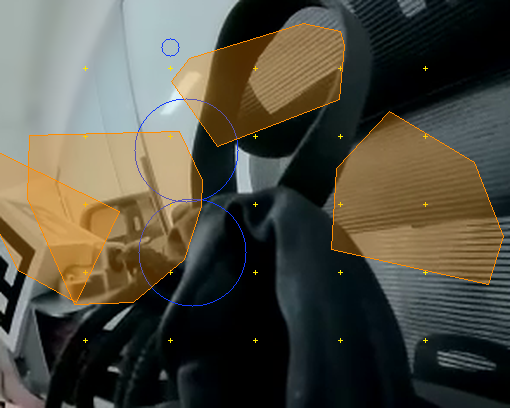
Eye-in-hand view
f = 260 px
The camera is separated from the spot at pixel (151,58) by 680 mm.
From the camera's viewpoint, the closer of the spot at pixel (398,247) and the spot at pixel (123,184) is the spot at pixel (398,247).
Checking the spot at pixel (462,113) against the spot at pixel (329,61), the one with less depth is the spot at pixel (462,113).
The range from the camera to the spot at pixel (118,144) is 1736 mm.
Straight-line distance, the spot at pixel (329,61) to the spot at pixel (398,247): 177 mm.
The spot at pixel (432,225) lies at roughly 180 mm from the camera.
